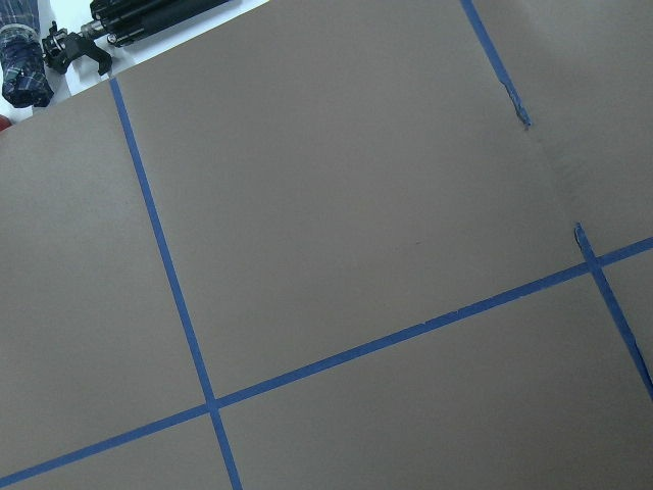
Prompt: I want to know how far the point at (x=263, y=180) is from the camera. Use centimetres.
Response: Approximately 51.8 centimetres.

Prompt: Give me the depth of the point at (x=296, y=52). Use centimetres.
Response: About 53.0 centimetres.

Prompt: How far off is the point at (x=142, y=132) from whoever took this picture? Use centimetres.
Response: Close to 55.4 centimetres.

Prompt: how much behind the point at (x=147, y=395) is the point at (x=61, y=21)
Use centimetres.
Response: About 17.3 centimetres further away.

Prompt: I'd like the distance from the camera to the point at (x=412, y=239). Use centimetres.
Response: The point at (x=412, y=239) sits about 48.0 centimetres away.

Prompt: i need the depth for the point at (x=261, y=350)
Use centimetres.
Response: Depth: 49.5 centimetres.

